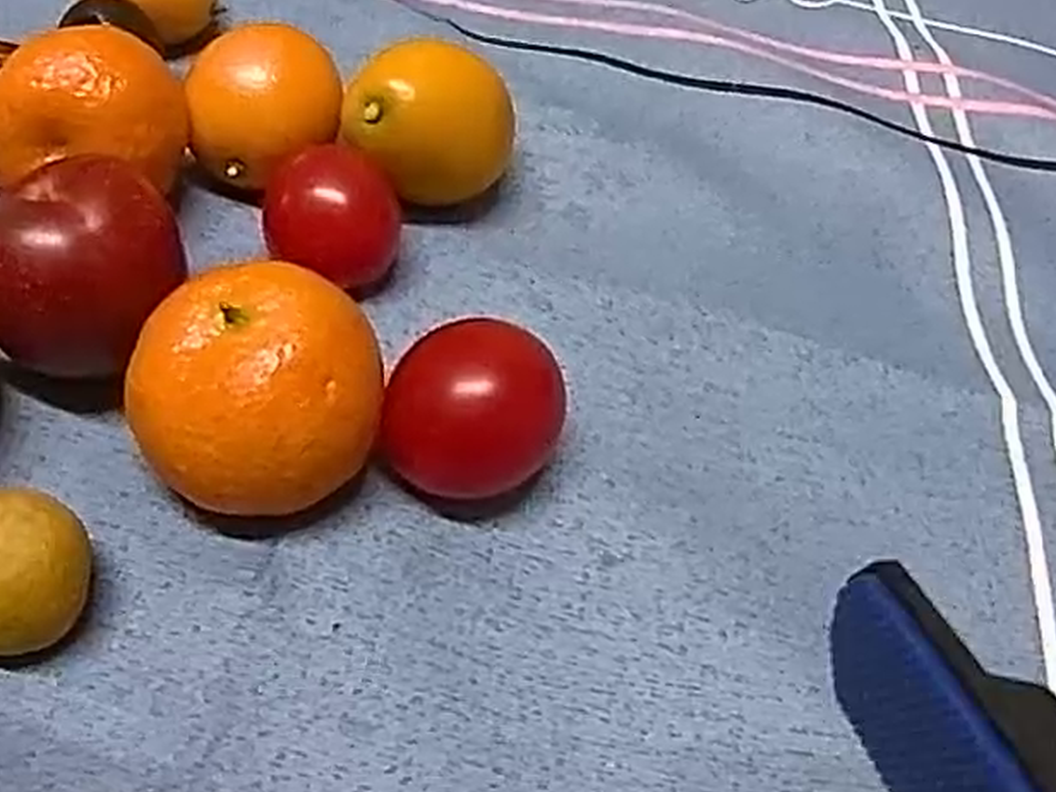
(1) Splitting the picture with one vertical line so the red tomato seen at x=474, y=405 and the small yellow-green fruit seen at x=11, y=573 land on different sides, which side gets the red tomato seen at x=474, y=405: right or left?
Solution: right
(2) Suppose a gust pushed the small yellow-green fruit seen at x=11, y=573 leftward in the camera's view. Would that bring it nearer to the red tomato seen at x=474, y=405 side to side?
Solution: no
